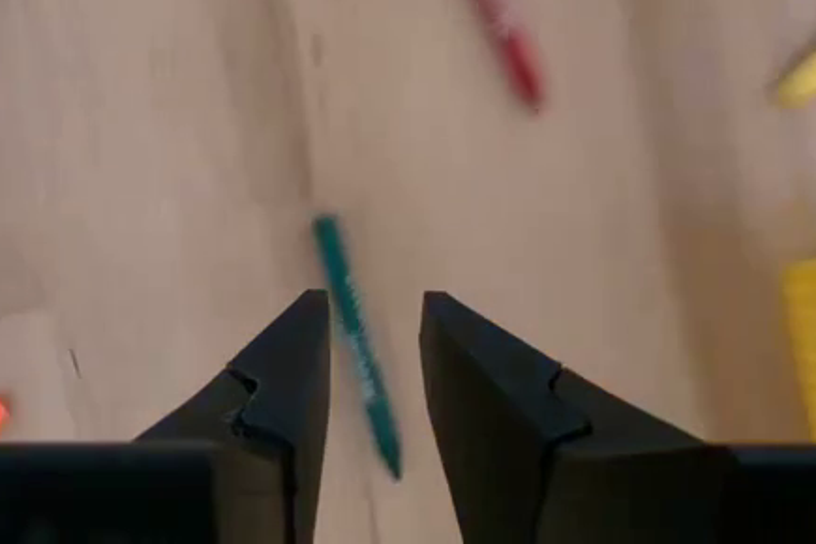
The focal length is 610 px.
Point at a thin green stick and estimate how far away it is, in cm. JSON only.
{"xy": [351, 340], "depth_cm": 19.5}
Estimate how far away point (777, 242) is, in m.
0.20
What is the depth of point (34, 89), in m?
0.20
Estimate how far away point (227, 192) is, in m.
0.20
